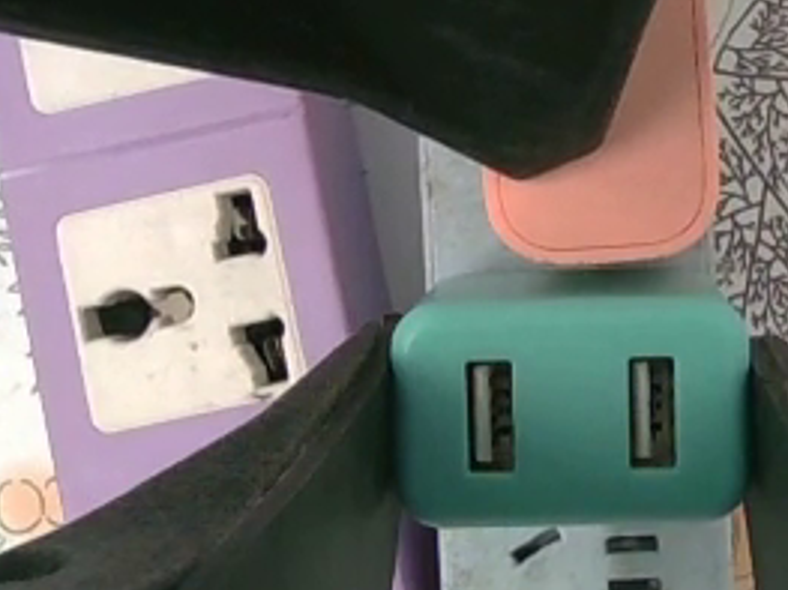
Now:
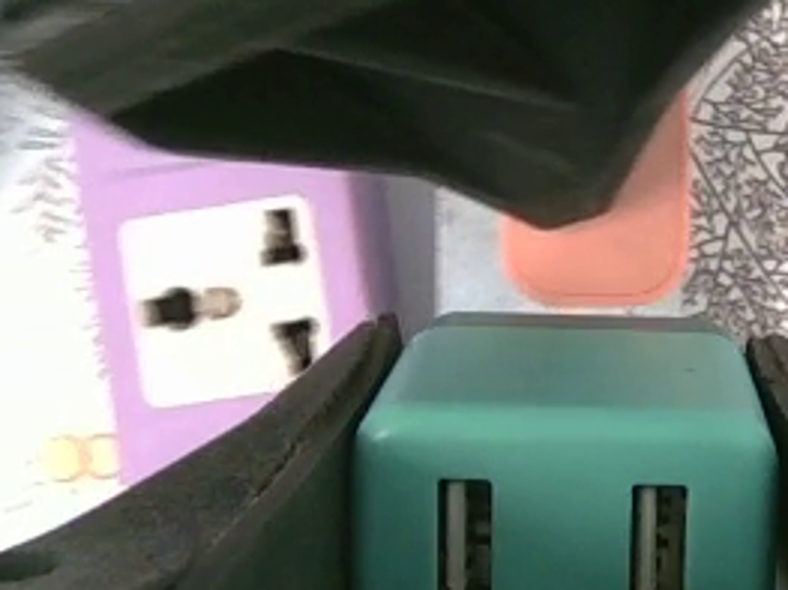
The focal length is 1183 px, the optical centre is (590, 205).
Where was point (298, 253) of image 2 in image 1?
[258, 243]
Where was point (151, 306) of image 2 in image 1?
[93, 316]
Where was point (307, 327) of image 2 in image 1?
[274, 330]
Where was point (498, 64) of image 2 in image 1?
out of view
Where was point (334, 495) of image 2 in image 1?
on the gripper
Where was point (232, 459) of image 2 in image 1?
on the gripper
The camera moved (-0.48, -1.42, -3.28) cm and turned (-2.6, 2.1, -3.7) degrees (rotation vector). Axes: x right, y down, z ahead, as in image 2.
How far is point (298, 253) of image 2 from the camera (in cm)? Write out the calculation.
Match in image 1: (258, 243)
Lens distortion: small
With the camera's turn undone = (258, 243) rotated by (2.6, -2.1, 3.7) degrees = (211, 166)
Disparity in x = 211 - 298 = -87 px
Pixels from centre = 211 - 590 = -379 px
Depth = (focal length * move right - pixels from centre * move ahead) / disparity = (1183 * (-0.48) - (-379) * (-3.28)) / (-87) = (-567.84 - 1243.12) / (-87) = -1810.96 / (-87) = 20.8 cm
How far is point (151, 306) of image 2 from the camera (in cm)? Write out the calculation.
Match in image 1: (93, 316)
Lens distortion: small
With the camera's turn undone = (93, 316) rotated by (2.6, -2.1, 3.7) degrees = (38, 229)
Disparity in x = 38 - 151 = -113 px
Pixels from centre = 38 - 590 = -552 px
Depth = (focal length * move right - pixels from centre * move ahead) / disparity = (1183 * (-0.48) - (-552) * (-3.28)) / (-113) = (-567.84 - 1810.56) / (-113) = -2378.4 / (-113) = 21.0 cm
